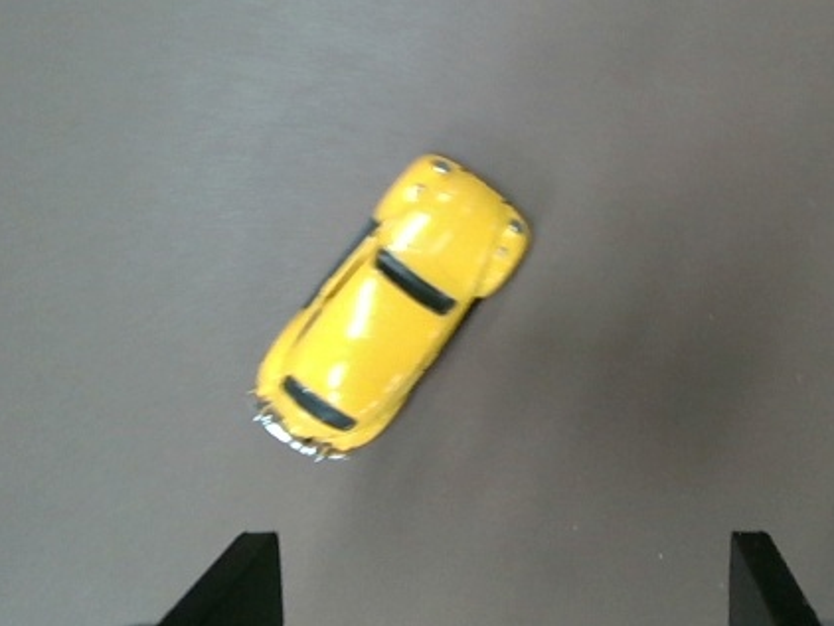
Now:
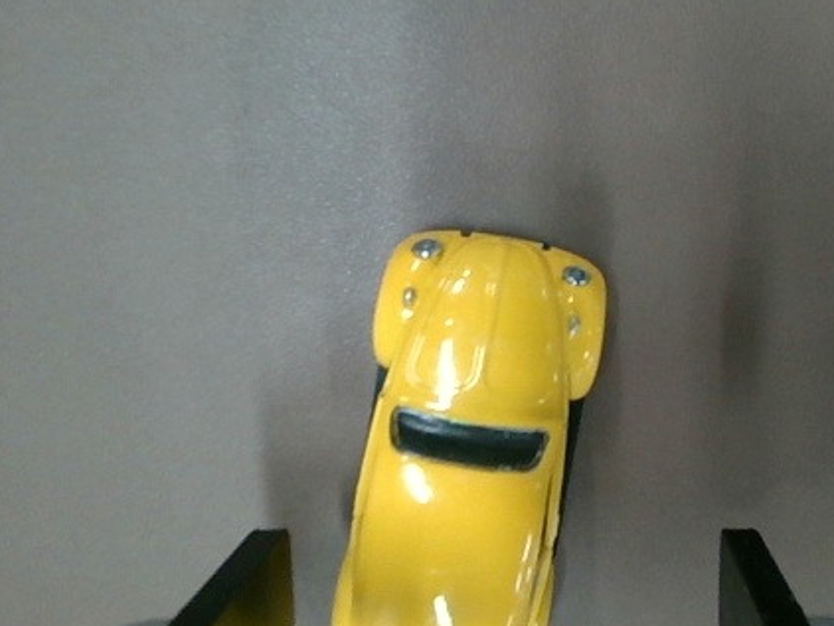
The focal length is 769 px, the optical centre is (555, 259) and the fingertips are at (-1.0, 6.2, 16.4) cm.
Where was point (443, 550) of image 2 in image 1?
[363, 337]
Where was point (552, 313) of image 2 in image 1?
[492, 240]
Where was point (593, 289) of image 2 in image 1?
[521, 239]
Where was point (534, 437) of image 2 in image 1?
[449, 301]
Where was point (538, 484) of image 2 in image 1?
[438, 328]
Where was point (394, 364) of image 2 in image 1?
[389, 221]
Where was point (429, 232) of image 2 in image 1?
[444, 158]
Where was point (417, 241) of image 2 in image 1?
[436, 160]
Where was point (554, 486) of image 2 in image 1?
[443, 338]
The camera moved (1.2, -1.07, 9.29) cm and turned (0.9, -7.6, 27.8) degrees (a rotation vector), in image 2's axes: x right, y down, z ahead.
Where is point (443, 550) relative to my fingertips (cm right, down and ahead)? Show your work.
Same point in image 1: (363, 337)
Lens distortion: small
Without the rotation = (363, 337) rotated by (-0.9, 7.6, -27.8) degrees = (524, 402)
Disparity in y = 402 - 550 = -148 px
Pixels from centre = 402 - 259 = 143 px
Depth = (focal length * move down - pixels from centre * move ahead) / disparity = (769 * (-1.07) - 143 * 9.29) / (-148) = (-822.83 - 1328.47) / (-148) = -2151.3 / (-148) = 14.5 cm
Right of the camera = (x - centre x) * depth / focal length = (443 - 555) * 14.5 / 769 = -2.1 cm
Down from the camera = (y - centre y) * depth / focal length = (550 - 259) * 14.5 / 769 = 5.5 cm
From the fingertips = (right, down, depth) - fingertips = (-2.1, 5.5, 14.5) - (-1.0, 6.2, 16.4) = (-1.1, -0.7, -1.9) cm
Would the fingertips close on that exact spot? yes
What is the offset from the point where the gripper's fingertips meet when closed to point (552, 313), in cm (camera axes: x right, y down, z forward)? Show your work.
Same point in image 1: (492, 240)
Lens distortion: small
Without the rotation = (492, 240) rotated by (-0.9, 7.6, -27.8) degrees = (592, 259)
Disparity in y = 259 - 313 = -54 px
Pixels from centre = 259 - 259 = 0 px
Depth = (focal length * move down - pixels from centre * move ahead) / disparity = (769 * (-1.07) - 0 * 9.29) / (-54) = (-822.83 - 0) / (-54) = -822.83 / (-54) = 15.2 cm
Right of the camera = (x - centre x) * depth / focal length = (552 - 555) * 15.2 / 769 = -0.1 cm
Down from the camera = (y - centre y) * depth / focal length = (313 - 259) * 15.2 / 769 = 1.1 cm
From the fingertips = (right, down, depth) - fingertips = (-0.1, 1.1, 15.2) - (-1.0, 6.2, 16.4) = (0.9, -5.1, -1.2) cm
Would the fingertips close on that exact spot? no
